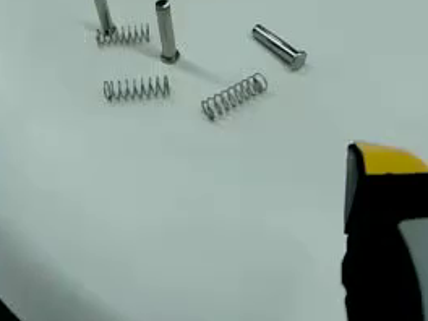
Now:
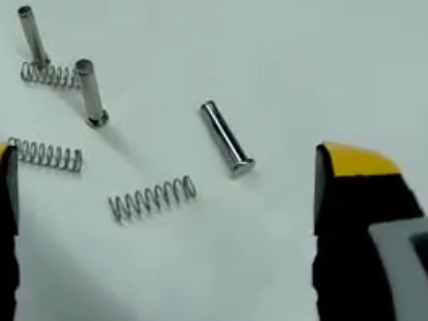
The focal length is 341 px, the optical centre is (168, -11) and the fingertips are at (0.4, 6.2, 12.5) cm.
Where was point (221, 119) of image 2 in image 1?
[270, 33]
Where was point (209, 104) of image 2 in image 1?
[257, 27]
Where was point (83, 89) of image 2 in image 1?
[161, 30]
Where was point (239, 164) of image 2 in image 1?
[294, 58]
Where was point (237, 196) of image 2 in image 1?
[298, 84]
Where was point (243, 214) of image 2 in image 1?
[307, 94]
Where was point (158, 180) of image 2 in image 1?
[236, 81]
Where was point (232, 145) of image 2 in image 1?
[285, 47]
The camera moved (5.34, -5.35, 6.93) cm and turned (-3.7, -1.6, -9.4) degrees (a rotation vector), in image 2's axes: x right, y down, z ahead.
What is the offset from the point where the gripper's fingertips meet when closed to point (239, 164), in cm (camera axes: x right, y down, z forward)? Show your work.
Same point in image 1: (294, 58)
Lens distortion: too large to triangulate
Depth by eye ≈ 18.9 cm
Right of the camera ≈ 4.4 cm
Down from the camera ≈ 10.9 cm
Offset = (right, down, depth) − fingertips = (4.4, 10.9, 18.9) − (0.4, 6.2, 12.5) = (4.0, 4.7, 6.4) cm
Between the fingers? no
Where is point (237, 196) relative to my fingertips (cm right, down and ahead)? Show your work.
Same point in image 1: (298, 84)
Lens distortion: too large to triangulate
Depth by eye ≈ 18.0 cm
Right of the camera ≈ 4.3 cm
Down from the camera ≈ 12.9 cm
Offset = (right, down, depth) − fingertips = (4.3, 12.9, 18.0) − (0.4, 6.2, 12.5) = (3.9, 6.7, 5.5) cm
Between the fingers? no
